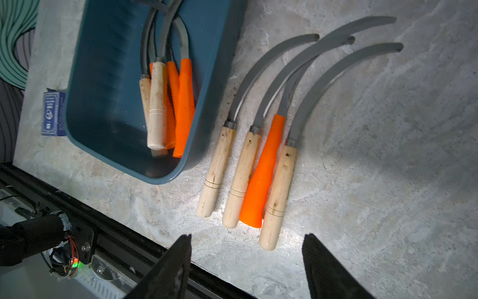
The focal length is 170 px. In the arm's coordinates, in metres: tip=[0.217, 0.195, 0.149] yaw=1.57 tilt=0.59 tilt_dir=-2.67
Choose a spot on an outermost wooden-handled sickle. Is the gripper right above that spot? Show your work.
Outermost wooden-handled sickle: pixel (284, 172)
Where the gripper would land: (273, 196)
Offset right in the image ≈ 0.014 m
Offset up in the image ≈ 0.029 m
Image right, in the arm's axes = (cos(yaw), sin(yaw)) = (cos(1.57), sin(1.57)) = (0.001, 1.000)
Image up, in the arm's axes = (-sin(yaw), cos(yaw)) = (-1.000, 0.001)
Move = offset right × image right + offset up × image up = 0.014 × (0.001, 1.000) + 0.029 × (-1.000, 0.001) = (-0.029, 0.014) m
New position = tip + move = (0.217, 0.195) + (-0.029, 0.014) = (0.188, 0.209) m
Distance to move = √((-0.029)² + 0.014²) = 0.032 m
Lined up (within 0.02 m)? 0.032 ≥ 0.02, so no
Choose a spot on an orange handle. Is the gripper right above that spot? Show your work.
Orange handle: pixel (261, 180)
Where the gripper would land: (273, 196)
Offset right in the image ≈ -0.016 m
Offset up in the image ≈ 0.019 m
Image right, in the arm's axes = (cos(yaw), sin(yaw)) = (cos(1.57), sin(1.57)) = (0.001, 1.000)
Image up, in the arm's axes = (-sin(yaw), cos(yaw)) = (-1.000, 0.001)
Move = offset right × image right + offset up × image up = -0.016 × (0.001, 1.000) + 0.019 × (-1.000, 0.001) = (-0.019, -0.016) m
New position = tip + move = (0.217, 0.195) + (-0.019, -0.016) = (0.198, 0.179) m
Distance to move = √((-0.019)² + (-0.016)²) = 0.025 m
Lined up (within 0.02 m)? 0.025 ≥ 0.02, so no
